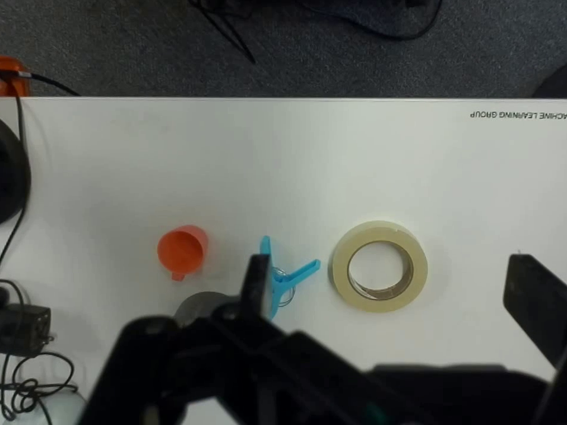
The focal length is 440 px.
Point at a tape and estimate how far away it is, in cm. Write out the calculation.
Location: (388, 299)
Opposite edges: (355, 226), (401, 307)
Apparent span = sqrt((401 - 355)**2 + (307 - 226)**2) = 93 px
True span ~ 12.3 cm
Depth = focal length * true span / apparent span = 440 * 12.3 / 93 = 58.2 cm
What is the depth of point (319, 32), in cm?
122.1
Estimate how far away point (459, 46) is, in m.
1.219
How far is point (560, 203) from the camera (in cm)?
53.5
